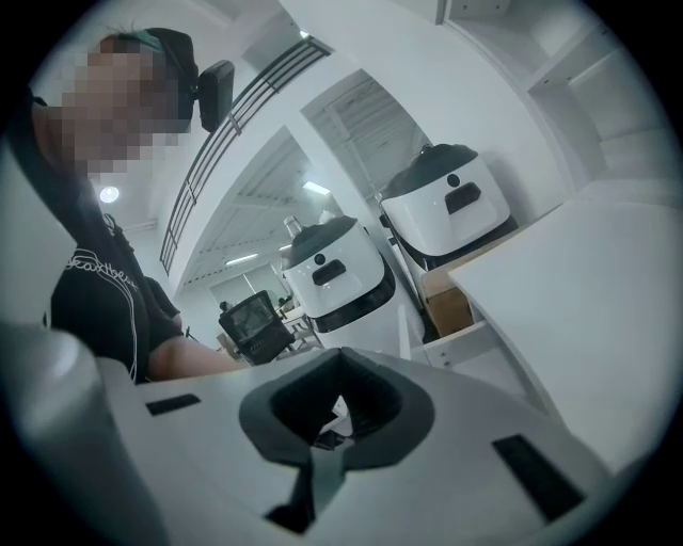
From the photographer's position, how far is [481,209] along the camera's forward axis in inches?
19.67

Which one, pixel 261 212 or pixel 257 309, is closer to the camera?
pixel 257 309

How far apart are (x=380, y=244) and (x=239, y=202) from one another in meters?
2.343

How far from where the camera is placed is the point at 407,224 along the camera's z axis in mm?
674

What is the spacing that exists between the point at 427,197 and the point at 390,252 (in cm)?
82.4

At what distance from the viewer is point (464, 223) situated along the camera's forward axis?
0.529 m

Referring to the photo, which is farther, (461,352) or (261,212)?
(261,212)

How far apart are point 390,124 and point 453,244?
3246 millimetres

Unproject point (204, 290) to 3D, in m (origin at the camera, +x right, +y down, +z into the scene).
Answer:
(-4.311, 0.624, 4.146)

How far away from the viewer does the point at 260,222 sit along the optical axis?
3.536 metres

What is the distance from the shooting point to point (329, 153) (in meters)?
1.270

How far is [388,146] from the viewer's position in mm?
3184

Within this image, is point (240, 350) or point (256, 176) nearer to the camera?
point (240, 350)

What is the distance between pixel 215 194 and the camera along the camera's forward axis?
1.767m

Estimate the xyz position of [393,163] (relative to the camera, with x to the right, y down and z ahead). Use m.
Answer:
(1.531, -3.201, 4.187)

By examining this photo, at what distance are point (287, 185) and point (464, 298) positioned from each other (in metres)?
3.275

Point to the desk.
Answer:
(598, 288)

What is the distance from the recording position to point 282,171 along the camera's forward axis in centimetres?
234.0
